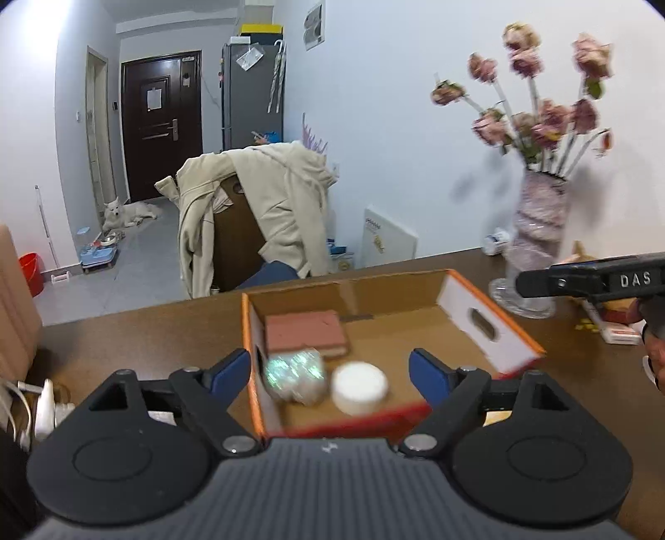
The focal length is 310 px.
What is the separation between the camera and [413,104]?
1.035 meters

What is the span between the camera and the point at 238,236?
98.7 cm

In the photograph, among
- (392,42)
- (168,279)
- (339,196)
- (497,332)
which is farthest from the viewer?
(168,279)

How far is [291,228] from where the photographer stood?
1.010m

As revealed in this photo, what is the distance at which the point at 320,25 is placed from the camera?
1.543 metres

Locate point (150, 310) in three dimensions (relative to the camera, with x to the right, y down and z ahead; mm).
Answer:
(-313, 56, 470)

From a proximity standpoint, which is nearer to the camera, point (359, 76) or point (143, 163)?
point (359, 76)

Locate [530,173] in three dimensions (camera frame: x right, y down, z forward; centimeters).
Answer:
(43.8, -22.8, 55.5)

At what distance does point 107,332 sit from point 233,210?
633 millimetres

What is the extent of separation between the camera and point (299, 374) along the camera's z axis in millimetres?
306

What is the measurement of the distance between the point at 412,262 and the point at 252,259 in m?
0.575

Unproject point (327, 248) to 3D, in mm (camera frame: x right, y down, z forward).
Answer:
(-14, -102, 1092)

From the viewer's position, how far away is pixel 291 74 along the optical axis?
7.326ft

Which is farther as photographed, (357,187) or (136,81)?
(136,81)

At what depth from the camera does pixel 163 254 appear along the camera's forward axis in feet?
7.679

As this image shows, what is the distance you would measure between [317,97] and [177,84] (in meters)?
2.847

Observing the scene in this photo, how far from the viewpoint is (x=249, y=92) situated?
2357 mm

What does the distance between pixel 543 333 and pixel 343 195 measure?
57.87 inches

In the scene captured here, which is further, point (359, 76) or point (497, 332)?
point (359, 76)

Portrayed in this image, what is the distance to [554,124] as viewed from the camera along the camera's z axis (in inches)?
16.10

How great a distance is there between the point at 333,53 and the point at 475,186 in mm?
1307

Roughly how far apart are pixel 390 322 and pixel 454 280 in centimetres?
12.4

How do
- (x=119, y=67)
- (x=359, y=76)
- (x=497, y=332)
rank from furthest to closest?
(x=119, y=67) > (x=359, y=76) > (x=497, y=332)
